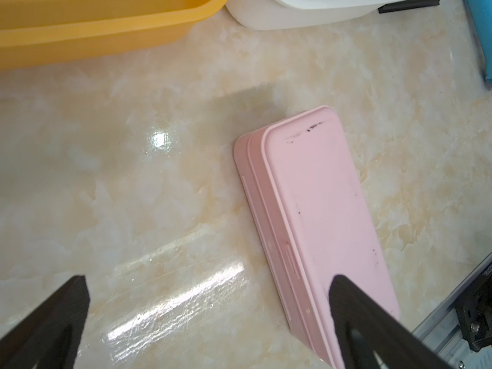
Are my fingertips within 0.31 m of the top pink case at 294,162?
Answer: Yep.
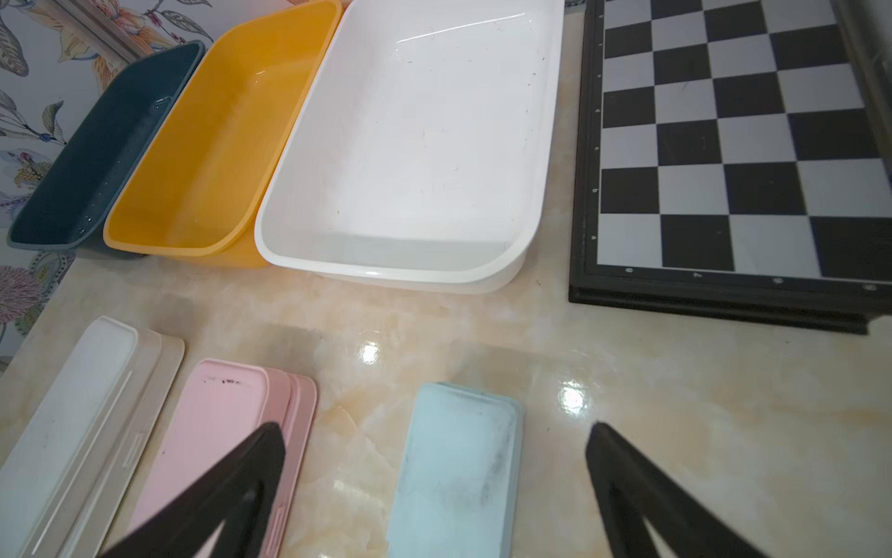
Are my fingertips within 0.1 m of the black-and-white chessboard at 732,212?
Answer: Nope.
